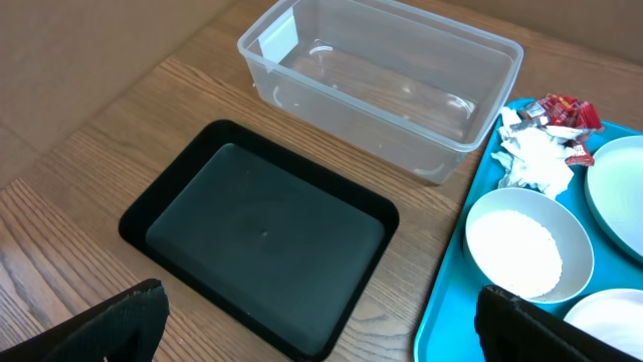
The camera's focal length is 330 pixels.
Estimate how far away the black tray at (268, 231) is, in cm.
38.2
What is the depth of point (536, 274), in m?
0.34
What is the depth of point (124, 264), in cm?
37.8
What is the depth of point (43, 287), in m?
0.37
